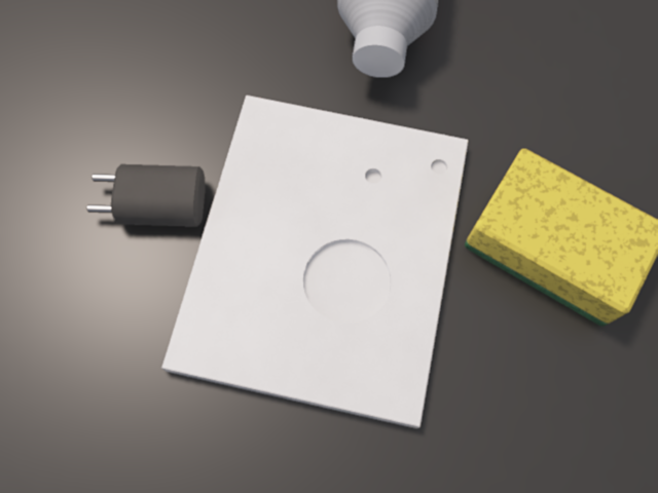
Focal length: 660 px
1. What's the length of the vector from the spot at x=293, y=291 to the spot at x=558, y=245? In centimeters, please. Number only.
14.0
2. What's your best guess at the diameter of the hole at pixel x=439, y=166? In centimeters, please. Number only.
1.0
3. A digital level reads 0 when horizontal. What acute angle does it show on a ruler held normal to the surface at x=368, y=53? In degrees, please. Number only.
0
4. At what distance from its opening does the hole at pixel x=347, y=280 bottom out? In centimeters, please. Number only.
0.4
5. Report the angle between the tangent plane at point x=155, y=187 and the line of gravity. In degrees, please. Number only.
90
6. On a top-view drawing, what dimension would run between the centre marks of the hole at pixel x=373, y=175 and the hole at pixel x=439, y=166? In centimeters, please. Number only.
3.9
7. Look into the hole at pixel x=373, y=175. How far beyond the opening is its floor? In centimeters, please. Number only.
0.5
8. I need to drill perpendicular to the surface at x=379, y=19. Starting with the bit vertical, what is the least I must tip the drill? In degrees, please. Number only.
36
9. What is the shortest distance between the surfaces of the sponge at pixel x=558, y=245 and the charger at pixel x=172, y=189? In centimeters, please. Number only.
14.9
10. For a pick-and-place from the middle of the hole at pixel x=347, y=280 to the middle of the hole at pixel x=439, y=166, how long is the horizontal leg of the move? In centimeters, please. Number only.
8.7
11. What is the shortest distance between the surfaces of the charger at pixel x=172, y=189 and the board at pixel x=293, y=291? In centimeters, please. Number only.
0.4
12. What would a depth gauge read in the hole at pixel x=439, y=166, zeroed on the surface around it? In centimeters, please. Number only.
0.3
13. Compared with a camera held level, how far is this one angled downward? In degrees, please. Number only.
70
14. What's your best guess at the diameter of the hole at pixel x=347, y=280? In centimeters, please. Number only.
4.8
